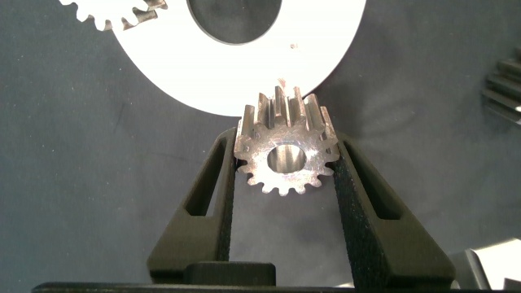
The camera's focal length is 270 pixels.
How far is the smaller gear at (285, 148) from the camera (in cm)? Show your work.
Real span ≈ 4.6 cm
Edge pixels: (266, 97), (303, 192)
Apparent span = √((303 - 266)² + (192 - 97)²) = 102 px
Distance = focal length · real span / apparent span = 270 · 4.6 / 102 = 12.2 cm
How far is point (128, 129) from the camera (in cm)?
18.5
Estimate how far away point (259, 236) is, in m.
0.246
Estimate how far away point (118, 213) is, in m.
0.225
